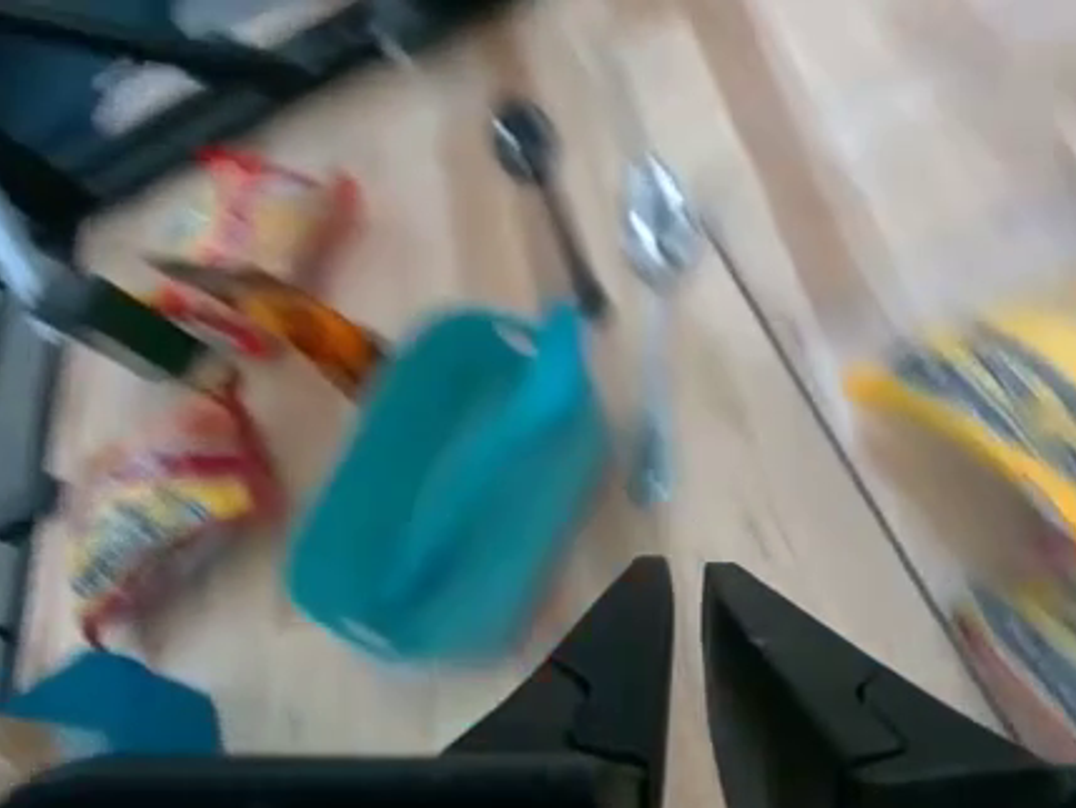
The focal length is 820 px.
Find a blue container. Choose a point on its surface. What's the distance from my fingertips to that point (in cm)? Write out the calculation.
Where the fingertips would meet: at (691, 592), depth ≈ 10.9 cm
Blue container: at (442, 523), depth ≈ 39.2 cm
Forward = object depth - fingertip depth = 39.2 - 10.9 = 28.3 cm
Right of the fingertips ≈ -9.2 cm
Down from the fingertips ≈ 1.5 cm
Distance = √(forward² + right² + down²) = √(28.3² + (-9.2)² + 1.5²) = 29.8 cm
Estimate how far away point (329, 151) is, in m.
0.57
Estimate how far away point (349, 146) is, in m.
0.56
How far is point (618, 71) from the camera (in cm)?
49.4
